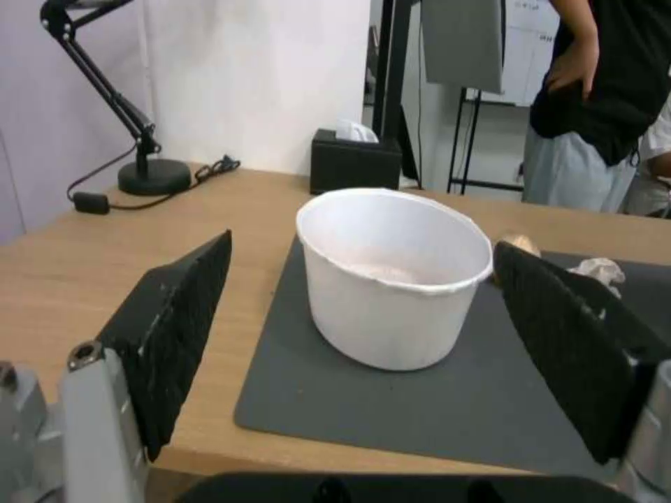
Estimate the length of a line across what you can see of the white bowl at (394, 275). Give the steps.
Actual size ≈ 21.9 cm
Edge pixels: (394, 191), (394, 369)
Size in the image = 369 − 191 = 178 px
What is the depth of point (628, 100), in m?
1.02
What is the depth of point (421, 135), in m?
3.17
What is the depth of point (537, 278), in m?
0.10
